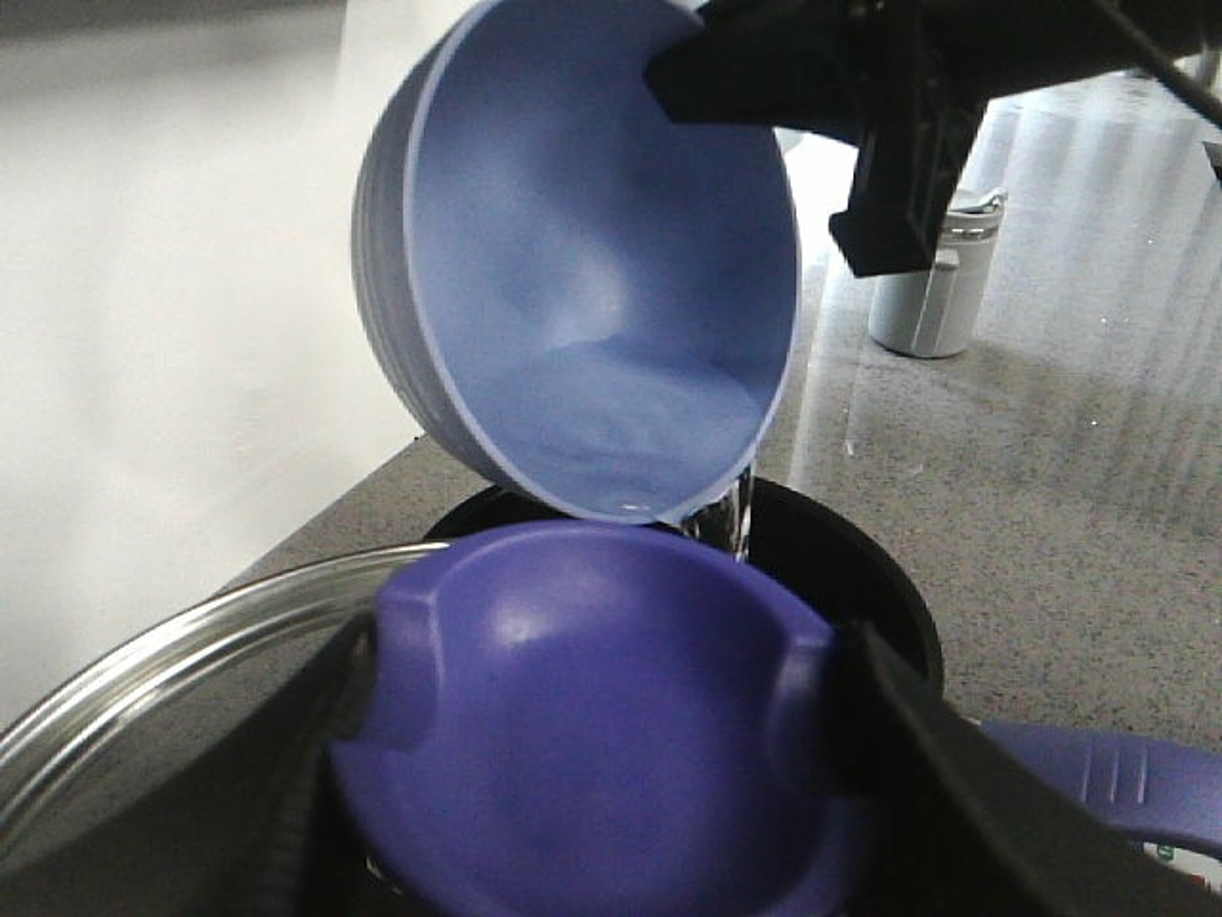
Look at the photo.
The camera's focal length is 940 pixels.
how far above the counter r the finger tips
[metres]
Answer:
0.25
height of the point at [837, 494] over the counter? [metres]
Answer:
0.00
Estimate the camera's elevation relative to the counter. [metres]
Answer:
0.34
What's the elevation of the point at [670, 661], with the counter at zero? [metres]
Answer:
0.25
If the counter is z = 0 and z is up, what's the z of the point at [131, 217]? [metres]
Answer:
0.20
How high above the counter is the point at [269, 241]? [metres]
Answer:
0.17
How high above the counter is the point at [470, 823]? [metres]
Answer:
0.25
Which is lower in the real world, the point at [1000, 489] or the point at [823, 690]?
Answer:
point at [1000, 489]
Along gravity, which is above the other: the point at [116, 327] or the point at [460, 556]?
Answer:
point at [460, 556]
